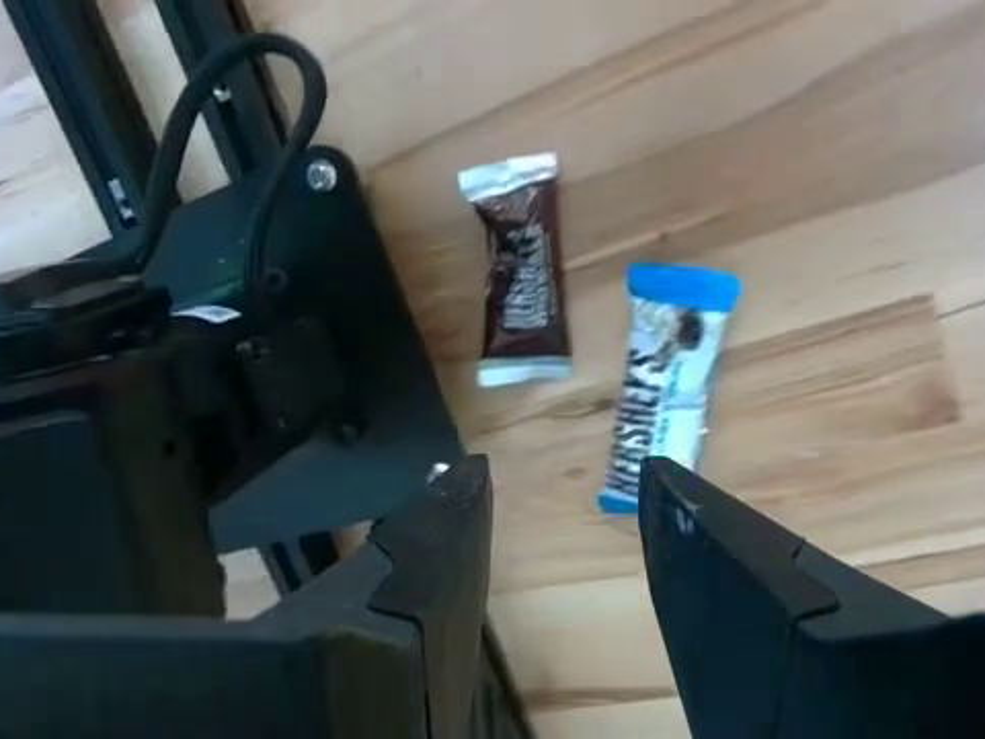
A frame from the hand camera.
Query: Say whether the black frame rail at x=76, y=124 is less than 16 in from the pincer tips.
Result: Yes
